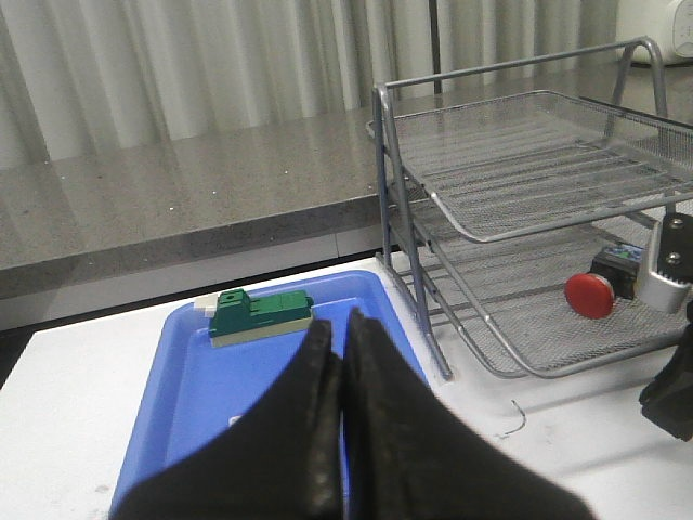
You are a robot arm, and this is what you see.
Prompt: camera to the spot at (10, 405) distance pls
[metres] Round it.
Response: 0.57

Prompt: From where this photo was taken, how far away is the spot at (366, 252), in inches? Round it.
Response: 30

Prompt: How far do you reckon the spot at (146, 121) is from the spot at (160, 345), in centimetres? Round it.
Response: 80

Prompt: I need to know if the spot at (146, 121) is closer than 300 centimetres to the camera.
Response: yes

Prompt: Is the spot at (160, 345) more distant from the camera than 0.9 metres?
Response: no

